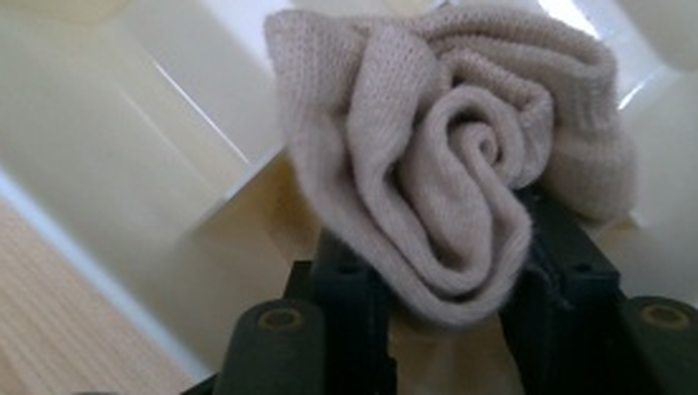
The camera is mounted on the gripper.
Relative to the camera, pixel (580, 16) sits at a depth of 14.1 centimeters.
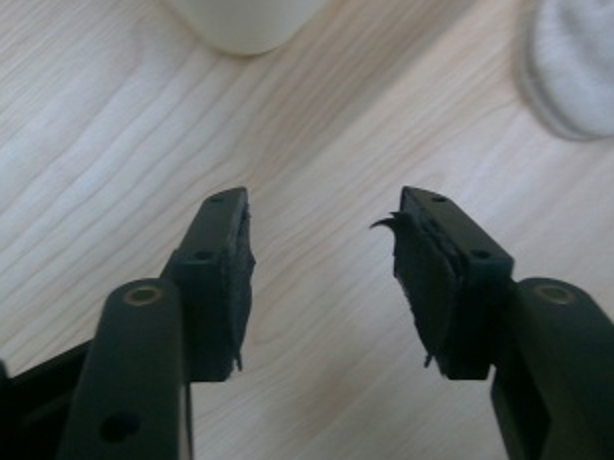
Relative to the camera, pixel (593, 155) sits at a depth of 18.7 centimeters.
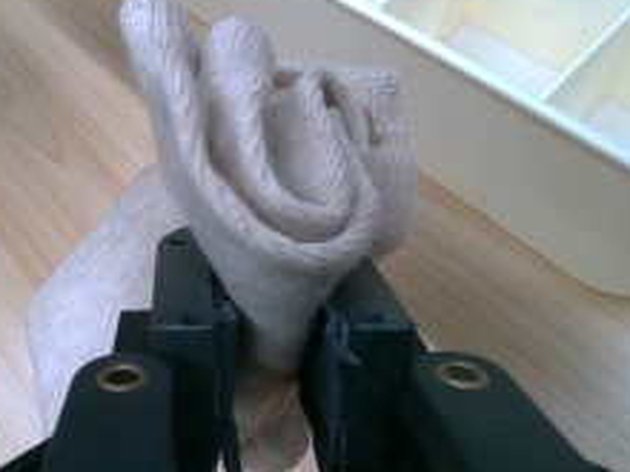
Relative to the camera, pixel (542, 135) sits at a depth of 14.9 centimeters.
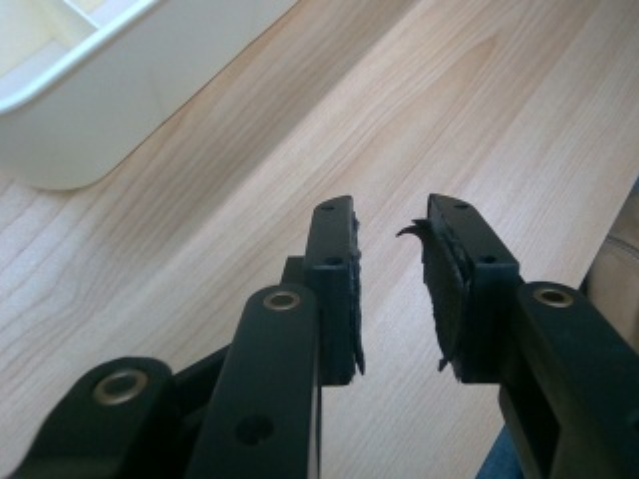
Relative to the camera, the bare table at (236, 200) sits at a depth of 20.0 centimeters.
